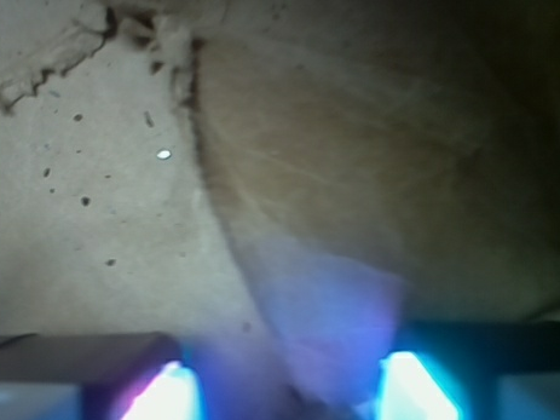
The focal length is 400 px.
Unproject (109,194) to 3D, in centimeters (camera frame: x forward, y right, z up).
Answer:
(7.0, -3.0, 0.3)

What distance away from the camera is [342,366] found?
0.07 meters

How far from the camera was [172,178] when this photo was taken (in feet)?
0.24

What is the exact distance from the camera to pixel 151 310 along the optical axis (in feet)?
0.22

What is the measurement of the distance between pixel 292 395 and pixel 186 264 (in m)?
0.03

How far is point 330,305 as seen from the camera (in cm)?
7.1

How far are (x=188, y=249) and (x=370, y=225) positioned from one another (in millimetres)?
34

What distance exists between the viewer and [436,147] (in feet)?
0.26

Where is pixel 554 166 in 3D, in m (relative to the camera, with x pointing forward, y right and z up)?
(0.078, 0.055, 0.009)

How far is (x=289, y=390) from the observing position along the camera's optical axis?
68 mm

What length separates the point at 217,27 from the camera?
7.8 cm

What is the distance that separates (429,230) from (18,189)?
7.5 centimetres

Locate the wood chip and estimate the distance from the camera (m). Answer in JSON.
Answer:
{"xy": [321, 389], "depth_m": 0.067}

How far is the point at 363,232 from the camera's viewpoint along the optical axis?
0.243 ft

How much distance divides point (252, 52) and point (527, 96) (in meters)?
0.06
